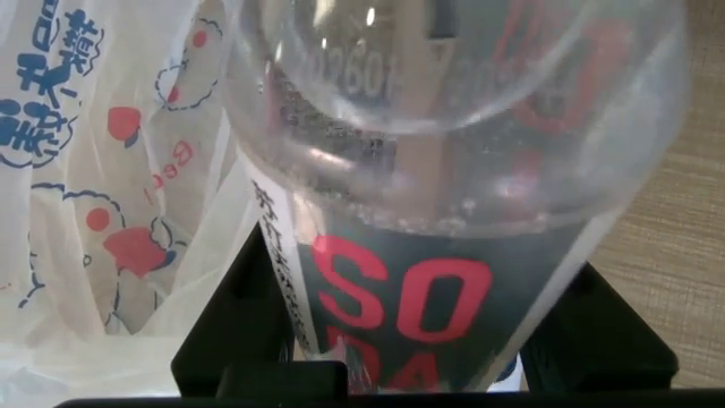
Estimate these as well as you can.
**Question:** From where this photo was taken, how far away is point 175,209 (mm)?
**Answer:** 281 mm.

**Question:** Kindly provide the distance between point 184,249 and point 175,209. Measure in mm.
**Answer:** 33 mm.

**Question:** I need to know: is point 95,206 nearer the camera than point 58,111 is? Yes or no?
**Answer:** No.

**Question:** Point 707,95 to point 165,82, how far (mm)?
**Answer:** 369 mm.

**Question:** Point 662,167 — depth (mm)?
**Answer:** 225 mm.

**Question:** Looking at this photo, what's the depth of point 707,95 (mm)?
**Answer:** 226 mm.

**Question:** Taking 600 mm as the threshold, is point 184,249 beyond it from the camera? Yes or no?
**Answer:** No.

**Question:** Camera-to-point 165,82 range (mm)?
**Answer:** 282 mm.

